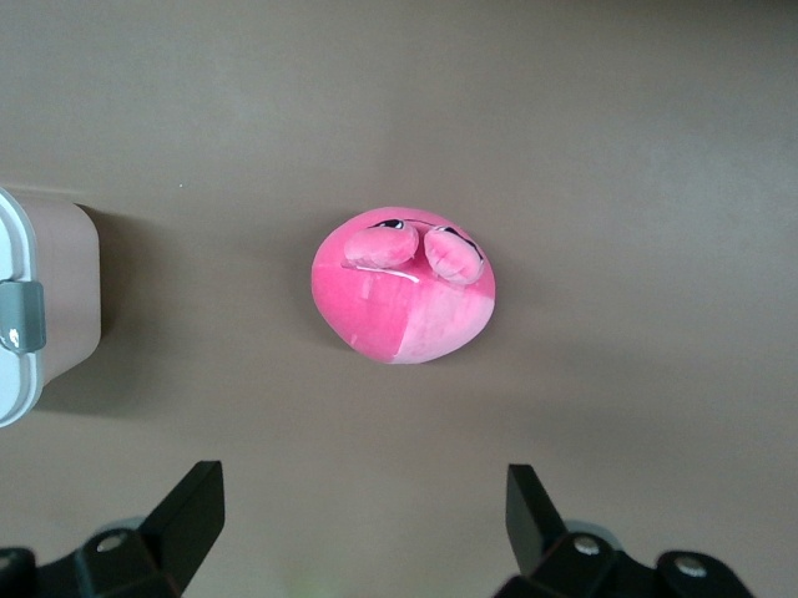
- If a detector's box slid from the lid onto the toy by mistake, did it slide right or left? Return JSON.
- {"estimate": "right"}
- From the camera's view, the lid is not on which side of the toy: left or right? Return JSON.
- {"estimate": "right"}
